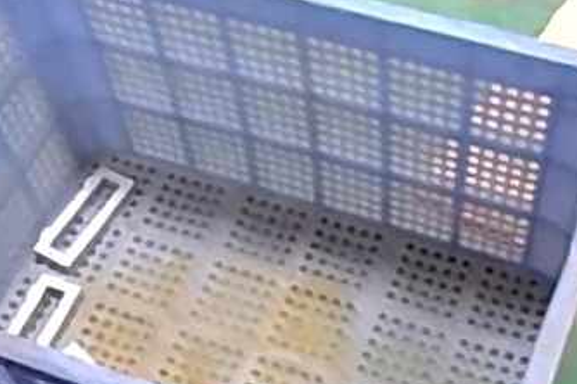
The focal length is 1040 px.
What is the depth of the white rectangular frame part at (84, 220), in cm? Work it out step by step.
Edge pixels: (122, 173), (46, 265)
Actual size ≈ 11.9 cm
Size in pixels = sqrt((122 - 46)^2 + (265 - 173)^2) = 119 px
Distance from the camera = focal length * actual size / size in pixels = 1040 * 11.9 / 119 = 104.0 cm
